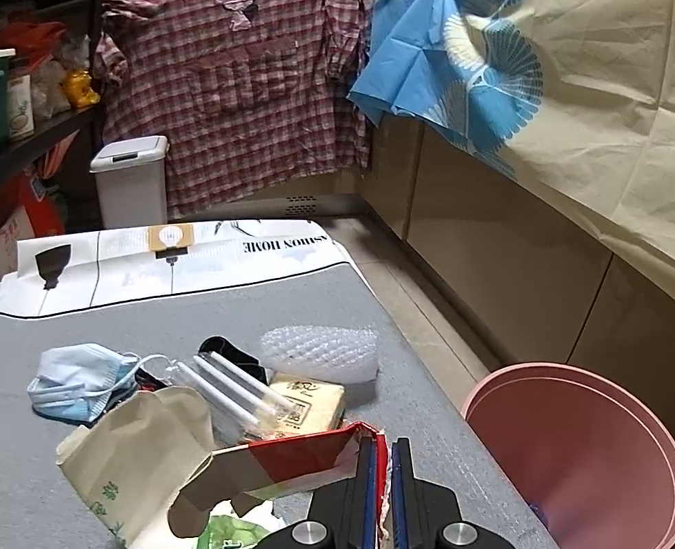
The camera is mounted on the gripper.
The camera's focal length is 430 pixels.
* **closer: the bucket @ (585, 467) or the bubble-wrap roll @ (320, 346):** the bubble-wrap roll
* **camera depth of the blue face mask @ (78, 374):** 0.281 m
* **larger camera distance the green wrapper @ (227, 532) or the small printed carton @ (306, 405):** the small printed carton
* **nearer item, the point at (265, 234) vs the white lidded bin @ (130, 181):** the point at (265, 234)
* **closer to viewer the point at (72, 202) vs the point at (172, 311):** the point at (172, 311)
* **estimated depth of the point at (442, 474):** 0.246 m
